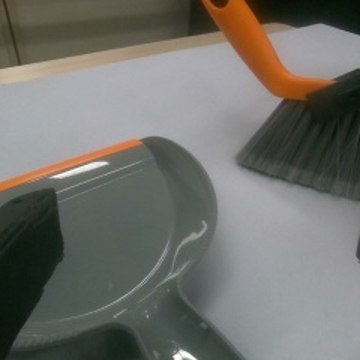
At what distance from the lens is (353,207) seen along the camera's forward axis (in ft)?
0.772

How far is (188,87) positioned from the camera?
37.4 cm

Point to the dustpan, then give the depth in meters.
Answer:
[107, 233], 0.201 meters

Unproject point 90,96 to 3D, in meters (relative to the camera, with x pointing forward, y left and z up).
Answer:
(0.340, 0.094, 0.087)

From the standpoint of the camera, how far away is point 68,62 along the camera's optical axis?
1.499 ft

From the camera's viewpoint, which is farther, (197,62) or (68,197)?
(197,62)

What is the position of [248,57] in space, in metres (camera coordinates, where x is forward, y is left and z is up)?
(0.238, -0.050, 0.089)

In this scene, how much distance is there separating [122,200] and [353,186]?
16.6 centimetres

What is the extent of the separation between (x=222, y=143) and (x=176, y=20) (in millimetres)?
1566

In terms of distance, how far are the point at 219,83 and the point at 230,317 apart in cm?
29.1

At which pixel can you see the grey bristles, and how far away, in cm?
[339, 153], 23.6 cm

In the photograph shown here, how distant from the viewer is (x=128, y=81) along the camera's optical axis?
0.374m

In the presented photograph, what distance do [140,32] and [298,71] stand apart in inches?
51.65

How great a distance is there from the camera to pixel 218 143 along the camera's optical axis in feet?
0.950

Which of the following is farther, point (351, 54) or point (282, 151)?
point (351, 54)

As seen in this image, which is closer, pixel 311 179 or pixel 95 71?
pixel 311 179

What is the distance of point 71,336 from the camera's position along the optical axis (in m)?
0.145

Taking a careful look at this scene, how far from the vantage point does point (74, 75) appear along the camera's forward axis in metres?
0.376

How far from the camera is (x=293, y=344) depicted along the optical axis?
158 millimetres
